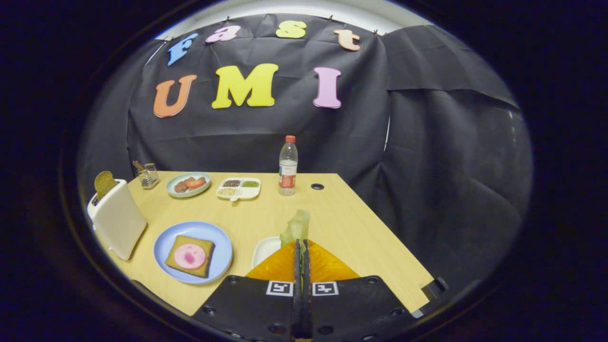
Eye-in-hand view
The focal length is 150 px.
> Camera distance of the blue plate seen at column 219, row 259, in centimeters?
approx. 22.8 centimeters
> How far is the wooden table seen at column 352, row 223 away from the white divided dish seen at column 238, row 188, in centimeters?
approx. 43.0 centimeters
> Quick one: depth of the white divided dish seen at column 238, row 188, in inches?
approx. 21.3 inches
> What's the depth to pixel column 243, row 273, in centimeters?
approx. 22.4 centimeters
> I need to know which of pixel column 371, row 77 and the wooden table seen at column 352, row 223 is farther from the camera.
pixel column 371, row 77
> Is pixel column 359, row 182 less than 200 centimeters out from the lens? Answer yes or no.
yes
